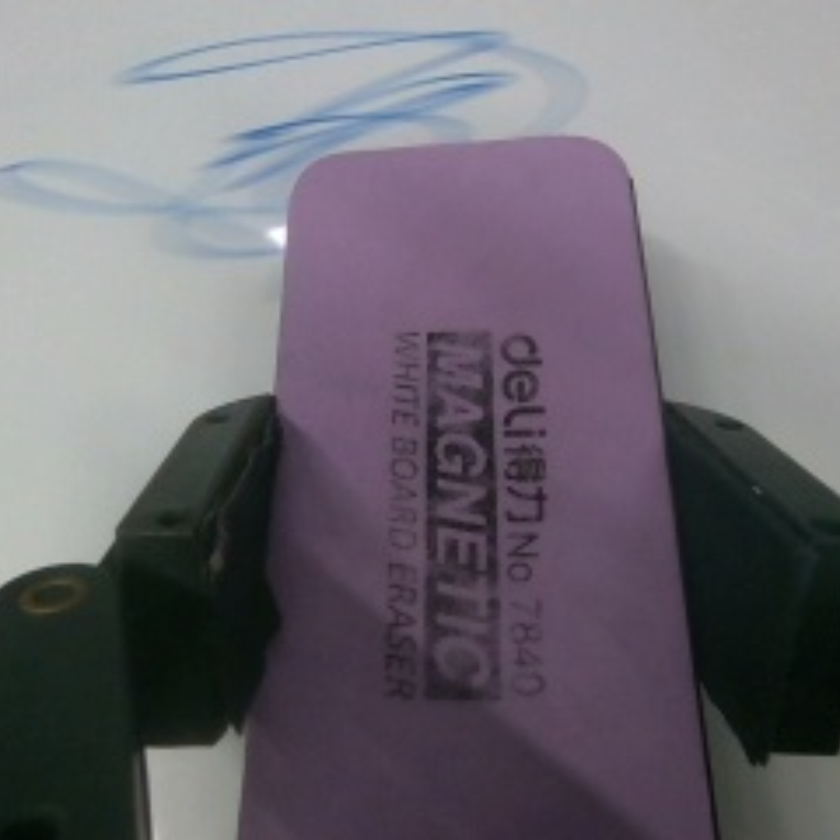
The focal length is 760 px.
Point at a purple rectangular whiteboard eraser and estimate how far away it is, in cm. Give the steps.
Pixel: (474, 712)
Edge pixels: (278, 490), (666, 490)
Apparent size = 666 − 278 = 388 px
True size ≈ 4.3 cm
Distance = focal length × true size / apparent size = 760 × 4.3 / 388 = 8.4 cm
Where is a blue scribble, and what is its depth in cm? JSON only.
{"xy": [222, 215], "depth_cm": 15.0}
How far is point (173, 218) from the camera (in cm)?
15.1
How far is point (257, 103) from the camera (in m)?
0.16
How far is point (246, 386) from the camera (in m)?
0.14
